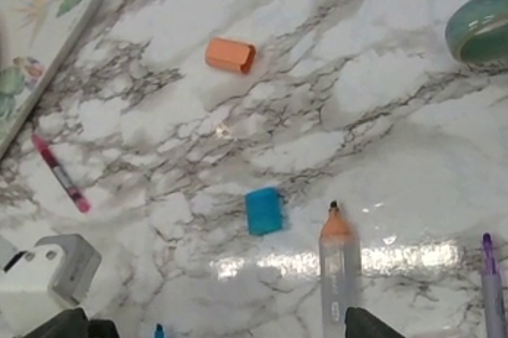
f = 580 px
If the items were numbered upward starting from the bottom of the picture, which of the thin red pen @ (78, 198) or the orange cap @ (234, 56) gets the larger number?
The orange cap.
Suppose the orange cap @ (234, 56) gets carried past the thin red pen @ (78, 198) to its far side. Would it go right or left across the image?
Left.
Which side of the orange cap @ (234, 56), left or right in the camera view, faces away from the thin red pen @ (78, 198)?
Right.
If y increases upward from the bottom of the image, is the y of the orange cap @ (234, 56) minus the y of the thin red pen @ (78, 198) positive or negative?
Positive.
